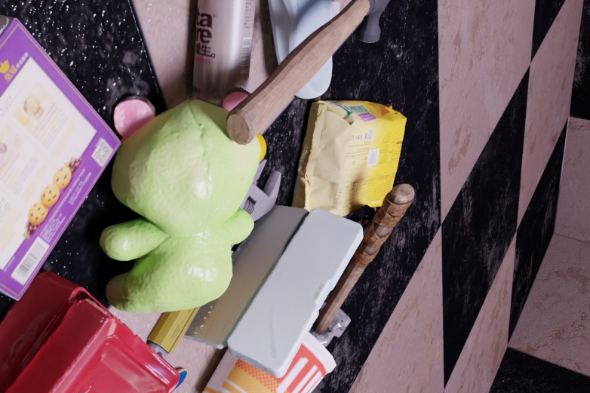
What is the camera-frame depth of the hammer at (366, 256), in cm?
92.1
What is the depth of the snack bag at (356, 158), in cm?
95.5
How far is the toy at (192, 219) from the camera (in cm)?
60.3
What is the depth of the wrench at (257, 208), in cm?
75.5
